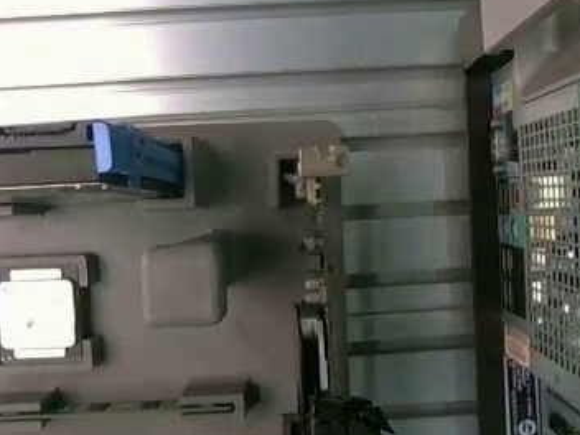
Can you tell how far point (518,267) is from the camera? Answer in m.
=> 0.331
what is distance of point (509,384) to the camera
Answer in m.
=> 0.362
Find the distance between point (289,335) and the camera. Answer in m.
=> 0.376
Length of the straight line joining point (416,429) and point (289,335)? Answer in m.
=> 0.095
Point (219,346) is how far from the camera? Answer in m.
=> 0.376
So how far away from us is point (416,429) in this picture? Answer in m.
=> 0.382
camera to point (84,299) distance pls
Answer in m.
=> 0.371
